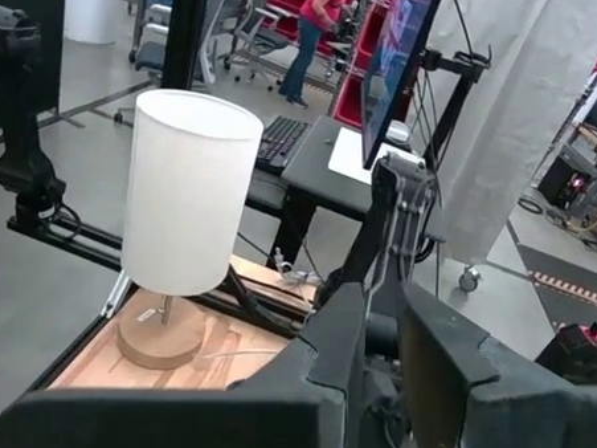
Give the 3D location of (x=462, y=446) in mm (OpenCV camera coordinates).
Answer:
(25, 33, 62)

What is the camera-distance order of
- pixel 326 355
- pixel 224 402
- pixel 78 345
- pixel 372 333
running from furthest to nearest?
pixel 78 345, pixel 372 333, pixel 326 355, pixel 224 402

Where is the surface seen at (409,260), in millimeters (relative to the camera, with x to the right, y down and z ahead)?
(140, 46, 529)

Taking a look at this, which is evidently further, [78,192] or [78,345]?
[78,192]

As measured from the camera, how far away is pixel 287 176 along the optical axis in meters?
1.05

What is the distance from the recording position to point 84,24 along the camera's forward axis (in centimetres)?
376.3

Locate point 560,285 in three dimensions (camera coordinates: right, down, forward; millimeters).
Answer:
(1969, 463, 3048)

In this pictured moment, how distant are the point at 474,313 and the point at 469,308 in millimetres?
43

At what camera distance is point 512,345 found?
2.29 metres

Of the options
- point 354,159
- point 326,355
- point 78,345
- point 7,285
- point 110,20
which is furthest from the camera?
point 110,20

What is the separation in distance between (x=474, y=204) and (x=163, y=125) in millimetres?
2165

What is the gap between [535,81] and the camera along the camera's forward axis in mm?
2022

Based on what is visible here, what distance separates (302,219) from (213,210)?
56.5cm

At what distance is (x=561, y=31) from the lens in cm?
189.3

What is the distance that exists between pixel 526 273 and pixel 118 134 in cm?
300.2

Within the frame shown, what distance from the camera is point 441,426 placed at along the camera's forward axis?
2.78 inches

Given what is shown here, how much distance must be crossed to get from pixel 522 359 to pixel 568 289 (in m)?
3.60

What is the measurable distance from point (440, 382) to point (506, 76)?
232.4 cm

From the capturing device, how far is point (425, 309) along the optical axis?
0.275 ft

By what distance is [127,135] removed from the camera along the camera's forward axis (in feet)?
9.48

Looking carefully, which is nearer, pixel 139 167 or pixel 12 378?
pixel 139 167

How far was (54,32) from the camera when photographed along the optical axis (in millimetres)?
2543

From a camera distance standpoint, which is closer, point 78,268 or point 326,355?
point 326,355
